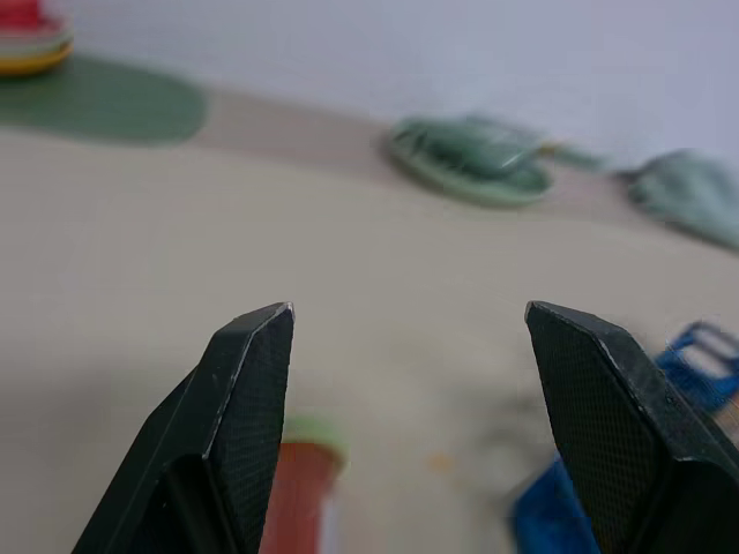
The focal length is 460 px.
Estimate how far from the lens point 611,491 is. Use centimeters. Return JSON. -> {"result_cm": 6.9}
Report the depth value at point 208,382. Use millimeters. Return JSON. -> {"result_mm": 68}
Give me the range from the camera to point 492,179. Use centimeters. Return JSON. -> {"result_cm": 48.2}
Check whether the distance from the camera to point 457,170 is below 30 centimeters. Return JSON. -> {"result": false}
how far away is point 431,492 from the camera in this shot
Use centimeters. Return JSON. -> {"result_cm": 19.5}
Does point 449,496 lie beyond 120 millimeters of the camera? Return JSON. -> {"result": true}
